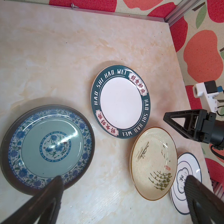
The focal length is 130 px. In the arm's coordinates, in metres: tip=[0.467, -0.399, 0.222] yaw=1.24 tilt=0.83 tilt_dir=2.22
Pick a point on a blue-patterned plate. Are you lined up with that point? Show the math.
Blue-patterned plate: pixel (47, 147)
Going straight down, the gripper lands at: (72, 153)
Gap right in the image ≈ -0.047 m
Gap up in the image ≈ 0.013 m
Image right, in the arm's axes = (cos(yaw), sin(yaw)) = (cos(1.24), sin(1.24)) = (0.325, 0.946)
Image up, in the arm's axes = (-sin(yaw), cos(yaw)) = (-0.946, 0.325)
Move = gap right × image right + gap up × image up = -0.047 × (0.325, 0.946) + 0.013 × (-0.946, 0.325) = (-0.028, -0.040) m
Goal = tip + move = (0.467, -0.399) + (-0.028, -0.040) = (0.439, -0.439) m
Distance to move = √((-0.028)² + (-0.040)²) = 0.049 m
Lined up (within 0.02 m)? 0.049 ≥ 0.02, so no
